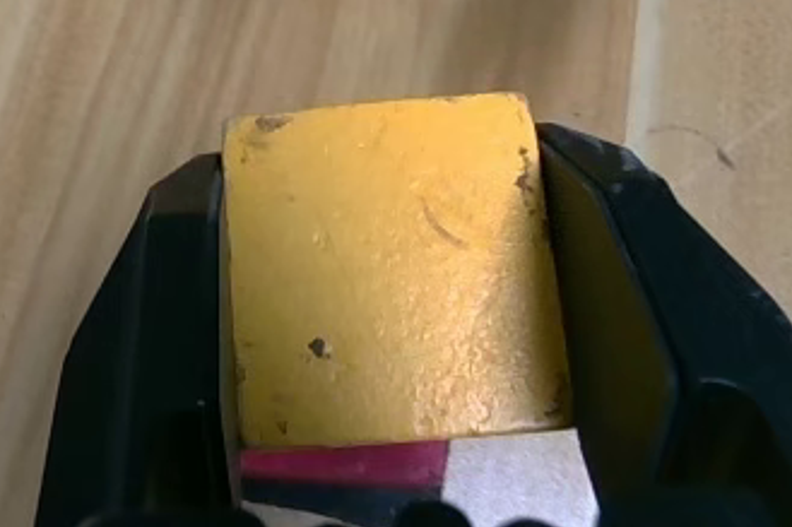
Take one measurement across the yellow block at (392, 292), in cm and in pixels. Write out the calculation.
Actual size ≈ 4.2 cm
Edge pixels: (376, 105), (406, 441)
Size in the image = √((406 − 376)² + (441 − 105)²) = 337 px
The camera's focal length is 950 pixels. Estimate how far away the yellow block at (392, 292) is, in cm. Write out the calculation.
Distance from the camera = focal length × actual size ÷ size in the image = 950 × 4.2 ÷ 337 = 11.8 cm
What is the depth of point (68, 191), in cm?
24.9
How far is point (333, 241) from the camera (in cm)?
11.8
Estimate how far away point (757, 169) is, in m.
0.246
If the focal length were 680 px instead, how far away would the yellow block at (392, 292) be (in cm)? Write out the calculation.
Distance from the camera = focal length × actual size ÷ size in the image = 680 × 4.2 ÷ 337 = 8.5 cm
